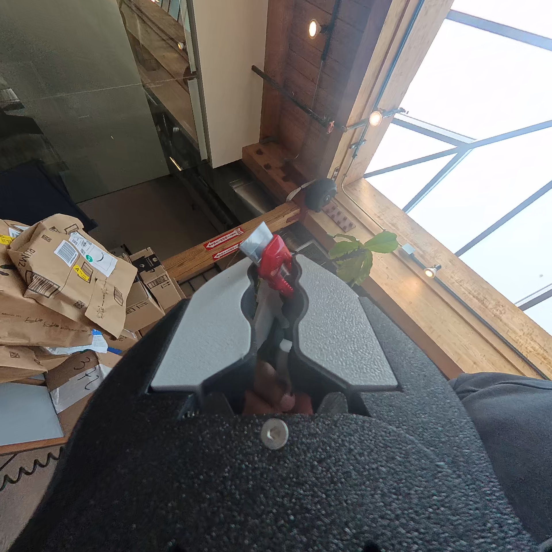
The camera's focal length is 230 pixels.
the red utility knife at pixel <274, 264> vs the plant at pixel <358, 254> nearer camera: red utility knife
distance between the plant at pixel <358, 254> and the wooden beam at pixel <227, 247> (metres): 1.34
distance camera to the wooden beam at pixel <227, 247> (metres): 2.44
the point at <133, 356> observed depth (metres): 0.07
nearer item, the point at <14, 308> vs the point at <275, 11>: point at <14, 308>
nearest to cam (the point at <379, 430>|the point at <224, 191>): point at <379, 430>
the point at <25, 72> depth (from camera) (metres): 1.68
